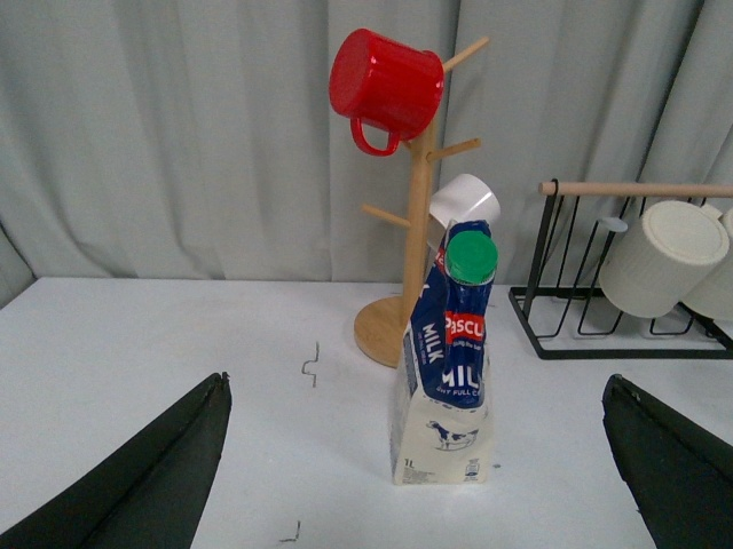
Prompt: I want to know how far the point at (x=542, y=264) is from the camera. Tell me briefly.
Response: Approximately 543 millimetres.

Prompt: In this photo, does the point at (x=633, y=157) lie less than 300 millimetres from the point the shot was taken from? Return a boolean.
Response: false

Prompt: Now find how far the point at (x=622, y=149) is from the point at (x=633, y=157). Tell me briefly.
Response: It comes to 30 millimetres.

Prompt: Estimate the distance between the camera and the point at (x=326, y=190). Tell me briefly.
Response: The depth is 529 millimetres.

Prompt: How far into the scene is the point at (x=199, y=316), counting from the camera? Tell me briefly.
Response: Looks like 559 millimetres.

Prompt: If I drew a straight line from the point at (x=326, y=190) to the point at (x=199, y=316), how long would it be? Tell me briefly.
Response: Around 219 millimetres, point to point.

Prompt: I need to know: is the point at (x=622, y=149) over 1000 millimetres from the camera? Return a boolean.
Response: false

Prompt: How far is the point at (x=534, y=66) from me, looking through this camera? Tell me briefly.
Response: Somewhere near 452 millimetres.

